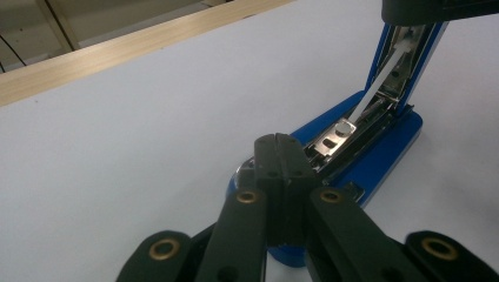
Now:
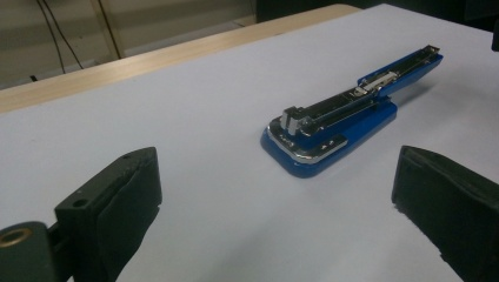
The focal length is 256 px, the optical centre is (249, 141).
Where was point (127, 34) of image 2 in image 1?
[80, 23]
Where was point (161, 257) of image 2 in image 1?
out of view
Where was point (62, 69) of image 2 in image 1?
[2, 69]
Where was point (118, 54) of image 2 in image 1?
[71, 47]
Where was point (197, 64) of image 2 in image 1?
[135, 67]
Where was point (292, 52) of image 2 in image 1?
[266, 41]
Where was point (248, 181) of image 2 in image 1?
out of view
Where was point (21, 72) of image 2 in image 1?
out of view
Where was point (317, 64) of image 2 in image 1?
[300, 56]
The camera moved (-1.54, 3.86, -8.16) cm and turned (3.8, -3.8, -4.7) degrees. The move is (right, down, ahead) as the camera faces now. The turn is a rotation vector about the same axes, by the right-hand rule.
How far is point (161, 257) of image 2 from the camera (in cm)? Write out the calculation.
In image 1: out of view, so can't triangulate
Depth by eye ≈ 14.8 cm
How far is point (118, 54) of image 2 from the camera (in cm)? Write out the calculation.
In image 1: (71, 47)
Lens distortion: small
Corrected for the turn = (71, 47) rotated by (-3.8, 3.8, 4.7) degrees = (106, 57)
Disparity in x = 106 − 118 = -12 px
Pixels from centre = 106 − 249 = -143 px
Depth = (focal length × move right − pixels from centre × move ahead) ÷ disparity = (256 × (-1.54) − (-143) × (-8.16)) ÷ (-12) = (-394.24 − 1166.88) ÷ (-12) = -1561.12 ÷ (-12) = 130.1 cm
